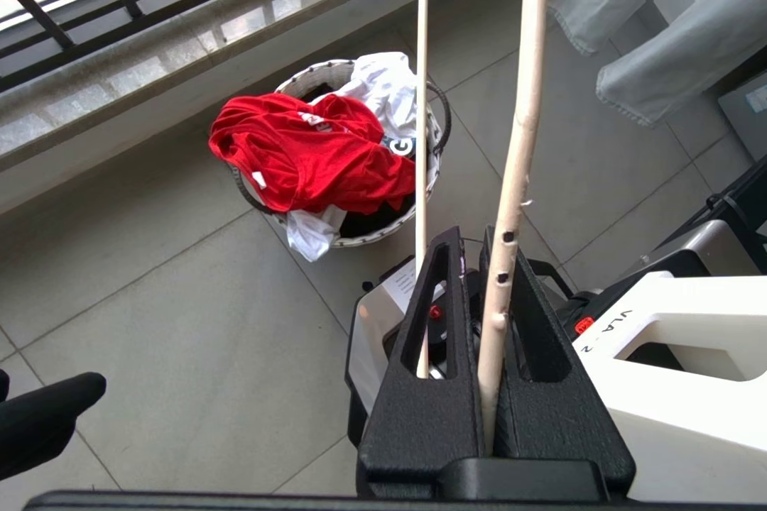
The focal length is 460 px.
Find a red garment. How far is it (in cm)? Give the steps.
Position in the image: (295, 140)
Endpoints: (212, 151), (392, 154)
Span in the image = √((392 − 212)² + (154 − 151)²) = 180 px
Actual span ≈ 31.9 cm
Depth = focal length × actual span / span in the image = 460 × 31.9 / 180 = 81.5 cm
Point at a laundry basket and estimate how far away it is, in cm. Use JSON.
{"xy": [330, 73], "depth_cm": 91.2}
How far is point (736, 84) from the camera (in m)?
1.57
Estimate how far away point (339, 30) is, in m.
1.14
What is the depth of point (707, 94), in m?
1.57
